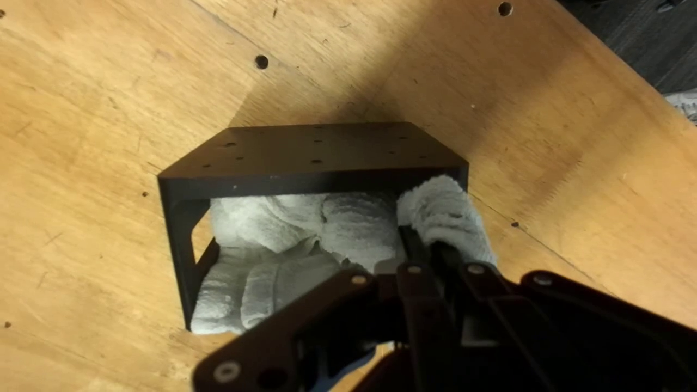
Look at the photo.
Q1. How far back from the lens is the light grey towel seen at [288, 224]?
A: 0.371 m
B: 0.219 m
A1. B

Q2. Which is more close to camera, the box seen at [316, 150] or the spot at [108, 359]?
A: the box seen at [316, 150]
B: the spot at [108, 359]
A2. A

Q3. Is the spot at [628, 34] located more distant from the camera compared to the spot at [675, 182]?
A: No
B: Yes
A3. B

Q4. Camera-to-spot at [659, 293] range?
A: 0.360 m
B: 0.629 m
A4. A

Q5. For this image, is the camera closer to the spot at [313, 31] or not, when compared with the spot at [300, 183]?
A: No
B: Yes
A5. A

